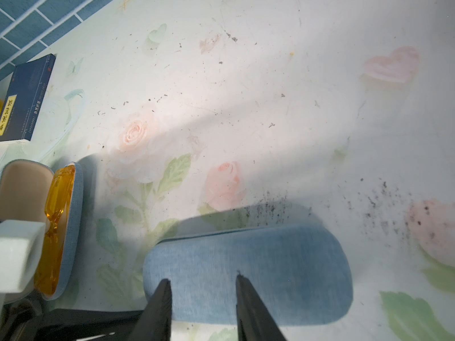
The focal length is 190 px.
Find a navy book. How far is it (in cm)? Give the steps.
Location: (13, 129)
Opposite edges: (8, 143), (39, 58)
Size in the image = sqrt((39 - 8)**2 + (143 - 58)**2) = 90 px
Actual size ~ 19.1 cm
Depth = focal length * actual size / size in the image = 190 * 19.1 / 90 = 40.3 cm
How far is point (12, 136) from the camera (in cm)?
38.7
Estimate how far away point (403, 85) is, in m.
0.164
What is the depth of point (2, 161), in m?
0.406
